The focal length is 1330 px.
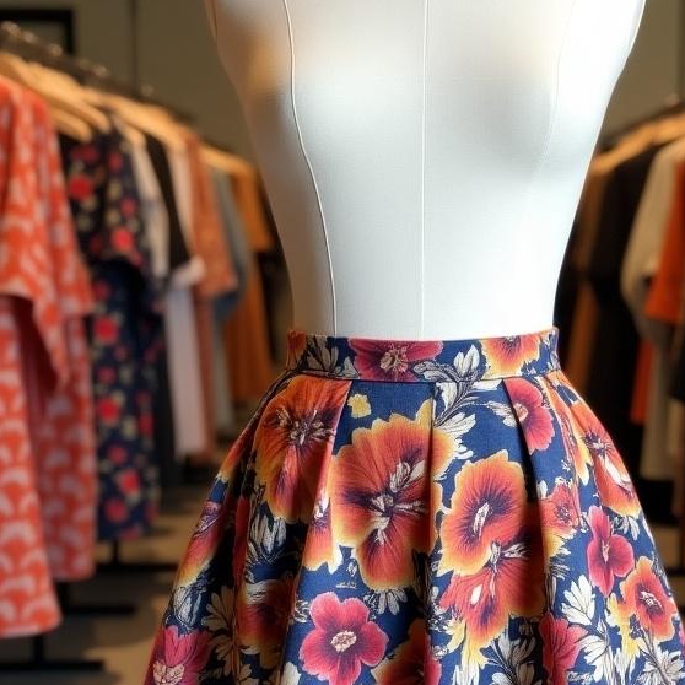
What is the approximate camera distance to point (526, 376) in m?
1.07

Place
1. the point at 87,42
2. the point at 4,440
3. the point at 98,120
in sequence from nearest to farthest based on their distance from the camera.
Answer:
the point at 4,440, the point at 98,120, the point at 87,42

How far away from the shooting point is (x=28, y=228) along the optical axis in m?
2.44

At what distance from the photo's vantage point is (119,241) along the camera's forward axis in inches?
115

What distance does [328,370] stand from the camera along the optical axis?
1076 mm

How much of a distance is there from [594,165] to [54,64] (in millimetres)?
1628

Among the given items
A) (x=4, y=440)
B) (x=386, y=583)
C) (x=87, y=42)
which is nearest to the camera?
(x=386, y=583)

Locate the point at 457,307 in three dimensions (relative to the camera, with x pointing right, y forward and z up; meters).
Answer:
(0.09, 1.06, 0.03)

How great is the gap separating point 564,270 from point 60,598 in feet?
5.91

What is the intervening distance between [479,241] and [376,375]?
0.13 m

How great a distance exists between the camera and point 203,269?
3667 mm

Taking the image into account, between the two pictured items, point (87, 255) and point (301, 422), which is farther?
point (87, 255)

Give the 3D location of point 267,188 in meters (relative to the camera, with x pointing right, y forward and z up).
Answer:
(-0.06, 1.15, 0.13)

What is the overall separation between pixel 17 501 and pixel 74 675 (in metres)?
0.98

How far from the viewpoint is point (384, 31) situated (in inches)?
41.4

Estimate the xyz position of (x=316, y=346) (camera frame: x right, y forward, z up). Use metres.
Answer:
(-0.02, 1.09, 0.00)

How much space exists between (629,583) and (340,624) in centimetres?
25

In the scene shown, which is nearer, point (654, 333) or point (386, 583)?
point (386, 583)

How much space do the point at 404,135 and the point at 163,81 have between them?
19.9 ft

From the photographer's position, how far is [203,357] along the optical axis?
3818mm

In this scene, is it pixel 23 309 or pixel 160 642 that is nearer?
pixel 160 642

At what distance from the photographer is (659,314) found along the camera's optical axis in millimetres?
2904

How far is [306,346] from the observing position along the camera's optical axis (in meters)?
1.11
